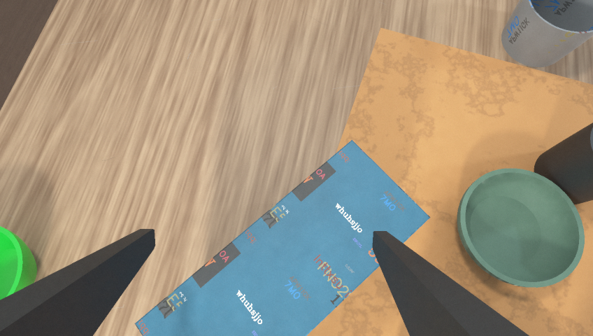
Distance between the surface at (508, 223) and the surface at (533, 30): 18.5 cm
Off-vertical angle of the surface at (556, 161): 1°
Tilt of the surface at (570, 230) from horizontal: 79°
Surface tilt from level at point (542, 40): 85°
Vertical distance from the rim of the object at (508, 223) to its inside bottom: 2.6 cm
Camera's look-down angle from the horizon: 71°
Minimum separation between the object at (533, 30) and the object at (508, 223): 12.9 cm
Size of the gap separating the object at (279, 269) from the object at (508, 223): 5.7 cm
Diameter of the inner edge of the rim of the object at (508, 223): 9.2 cm
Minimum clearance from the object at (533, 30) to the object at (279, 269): 23.4 cm
